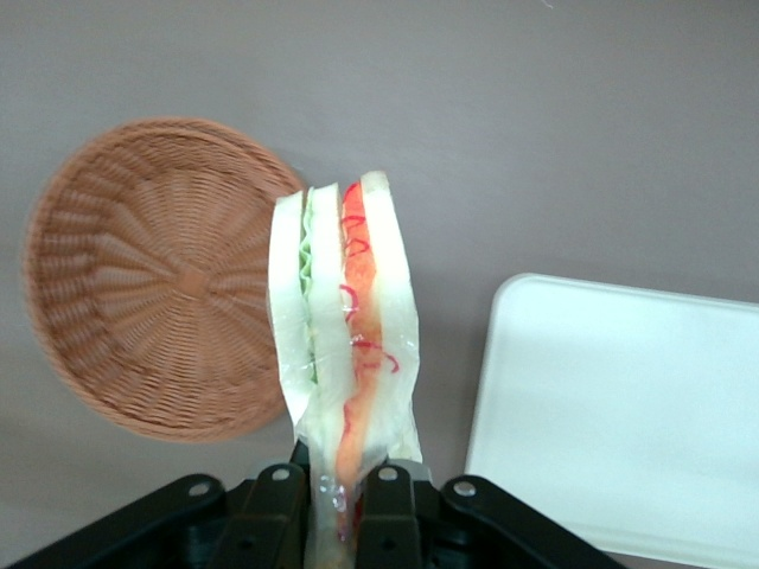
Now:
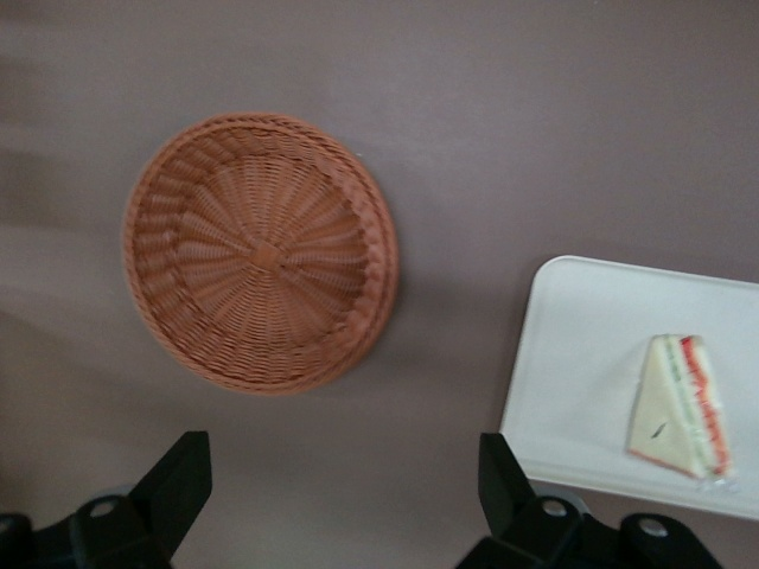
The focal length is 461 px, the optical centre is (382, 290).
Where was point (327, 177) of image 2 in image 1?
[260, 191]
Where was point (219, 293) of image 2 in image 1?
[141, 324]
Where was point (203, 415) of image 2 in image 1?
[123, 468]
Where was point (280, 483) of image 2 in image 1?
hidden
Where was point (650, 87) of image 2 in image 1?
[607, 92]
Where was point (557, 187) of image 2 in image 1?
[515, 200]
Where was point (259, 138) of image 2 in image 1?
[182, 148]
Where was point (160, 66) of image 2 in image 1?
[75, 73]
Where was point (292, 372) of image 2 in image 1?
[222, 414]
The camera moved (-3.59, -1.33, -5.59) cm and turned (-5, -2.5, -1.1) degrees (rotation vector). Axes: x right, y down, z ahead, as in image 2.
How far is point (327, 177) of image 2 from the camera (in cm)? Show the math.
Match in image 1: (260, 191)
Lens distortion: small
Corrected for the turn = (260, 191) rotated by (5, 2.5, 1.1) degrees = (281, 147)
Shift in x = 281 - 327 = -46 px
Pixels from centre = 281 - 382 = -101 px
Depth = (focal length * move right - pixels from centre * move ahead) / shift = (461 * (-3.59) - (-101) * (-5.59)) / (-46) = (-1654.99 - 564.59) / (-46) = -2219.58 / (-46) = 48.3 cm
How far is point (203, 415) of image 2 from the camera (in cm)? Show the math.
Match in image 1: (123, 468)
Lens distortion: small
Corrected for the turn = (123, 468) rotated by (5, 2.5, 1.1) degrees = (153, 415)
Shift in x = 153 - 203 = -50 px
Pixels from centre = 153 - 382 = -229 px
Depth = (focal length * move right - pixels from centre * move ahead) / shift = (461 * (-3.59) - (-229) * (-5.59)) / (-50) = (-1654.99 - 1280.11) / (-50) = -2935.1 / (-50) = 58.7 cm
